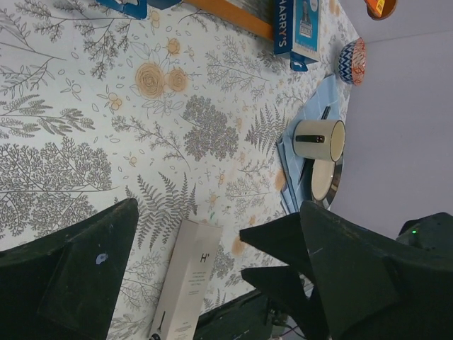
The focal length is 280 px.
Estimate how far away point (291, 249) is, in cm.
28.6
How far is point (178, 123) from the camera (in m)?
0.360
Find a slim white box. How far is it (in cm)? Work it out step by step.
Location: (192, 260)
Edges: (165, 277), (205, 289)
Span in pixels = √((205 − 165)² + (289 − 277)²) = 42 px
Real span ≈ 5.9 cm
Distance from the camera = focal length × real span / span in pixels = 280 × 5.9 / 42 = 39.3 cm
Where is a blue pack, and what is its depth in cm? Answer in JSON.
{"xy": [298, 17], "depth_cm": 43.3}
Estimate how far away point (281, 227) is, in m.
0.311
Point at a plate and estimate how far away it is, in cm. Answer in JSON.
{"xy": [326, 176], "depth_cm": 77.7}
